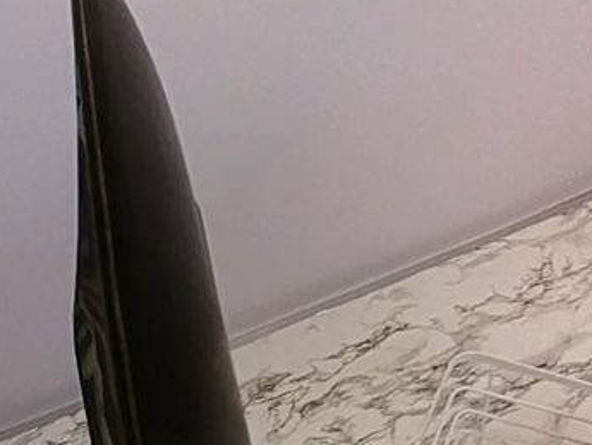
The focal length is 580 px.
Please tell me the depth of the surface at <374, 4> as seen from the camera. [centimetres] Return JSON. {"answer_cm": 52.9}
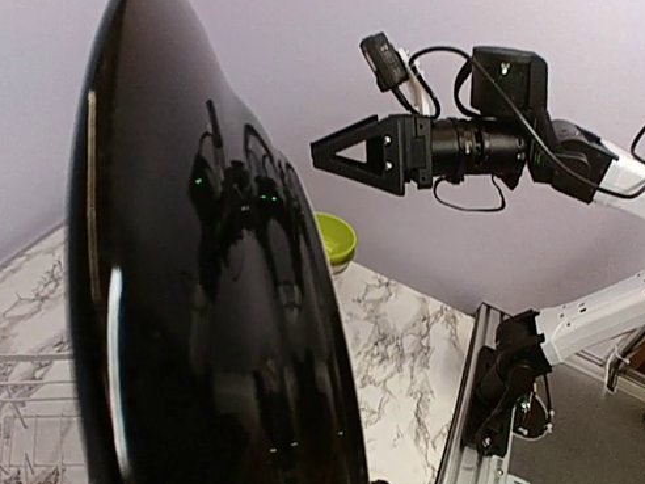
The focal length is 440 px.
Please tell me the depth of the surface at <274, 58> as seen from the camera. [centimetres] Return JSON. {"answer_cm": 70.8}
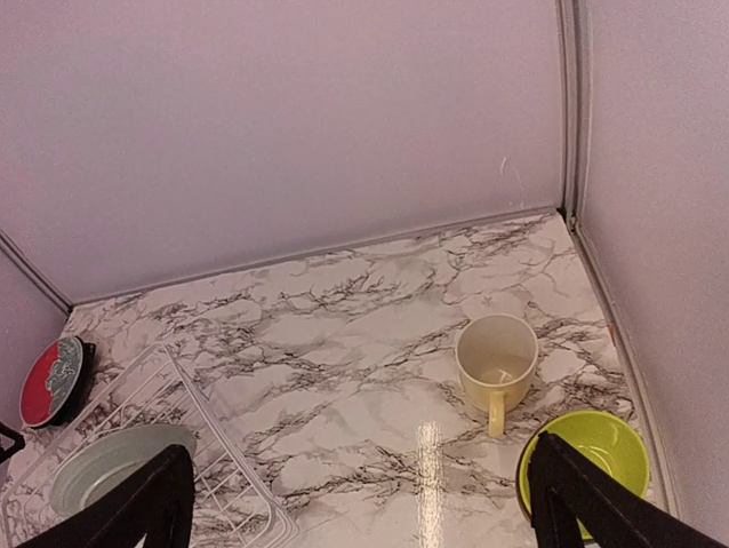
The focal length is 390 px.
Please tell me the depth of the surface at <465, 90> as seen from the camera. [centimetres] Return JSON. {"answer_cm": 47.5}
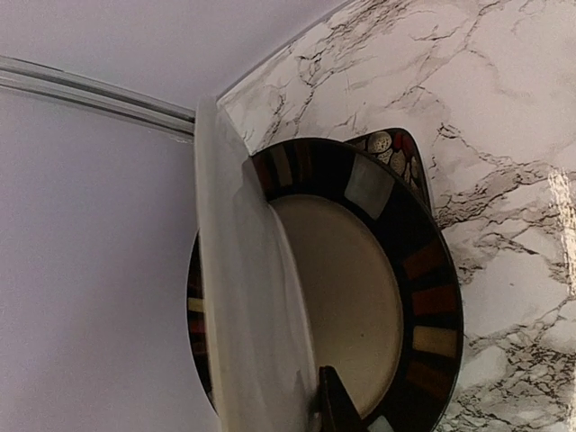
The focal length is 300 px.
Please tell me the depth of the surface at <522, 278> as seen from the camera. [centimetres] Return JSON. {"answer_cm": 11.8}
